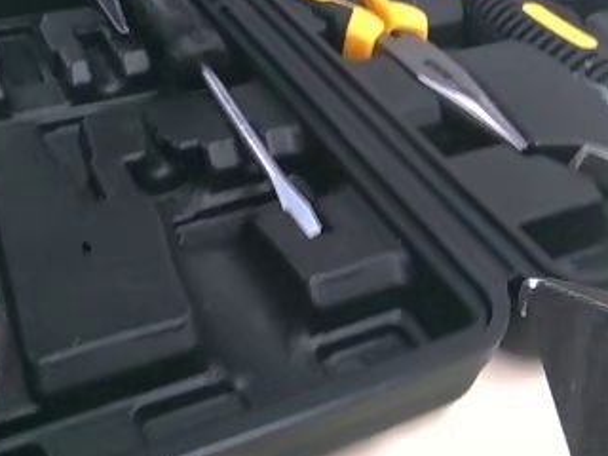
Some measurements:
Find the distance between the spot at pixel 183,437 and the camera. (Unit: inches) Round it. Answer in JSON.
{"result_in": 6}
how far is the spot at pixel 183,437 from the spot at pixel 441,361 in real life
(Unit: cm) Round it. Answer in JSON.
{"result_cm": 6}
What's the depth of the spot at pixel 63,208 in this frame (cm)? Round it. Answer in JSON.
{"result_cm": 19}
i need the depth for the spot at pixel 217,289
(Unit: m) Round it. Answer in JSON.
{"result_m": 0.19}
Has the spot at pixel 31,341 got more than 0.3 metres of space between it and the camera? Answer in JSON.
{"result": false}
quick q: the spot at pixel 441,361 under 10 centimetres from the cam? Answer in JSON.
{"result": false}
